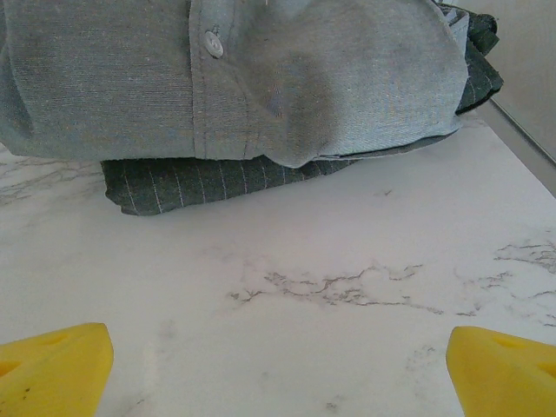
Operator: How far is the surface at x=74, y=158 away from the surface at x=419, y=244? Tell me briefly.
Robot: The real-world distance between the surface at x=74, y=158 and the surface at x=419, y=244 is approximately 17.7cm.
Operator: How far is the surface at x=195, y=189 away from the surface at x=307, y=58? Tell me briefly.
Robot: The real-world distance between the surface at x=195, y=189 and the surface at x=307, y=58 is approximately 8.7cm.
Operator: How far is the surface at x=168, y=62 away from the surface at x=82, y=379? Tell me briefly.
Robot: The real-world distance between the surface at x=168, y=62 and the surface at x=82, y=379 is approximately 11.9cm.
